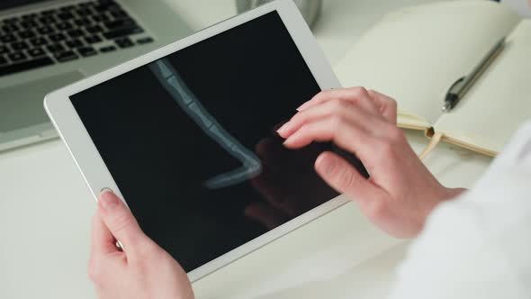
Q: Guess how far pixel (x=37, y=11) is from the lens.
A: about 1.4 m
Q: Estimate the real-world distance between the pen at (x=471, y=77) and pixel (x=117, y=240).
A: about 0.5 m
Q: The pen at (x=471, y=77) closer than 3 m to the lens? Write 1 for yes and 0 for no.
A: 1
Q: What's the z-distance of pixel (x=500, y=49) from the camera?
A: about 1.3 m
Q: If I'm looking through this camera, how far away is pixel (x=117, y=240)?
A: about 1.0 m
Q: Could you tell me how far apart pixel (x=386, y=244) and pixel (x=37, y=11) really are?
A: about 0.6 m
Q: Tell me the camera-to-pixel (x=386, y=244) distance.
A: about 1.1 m
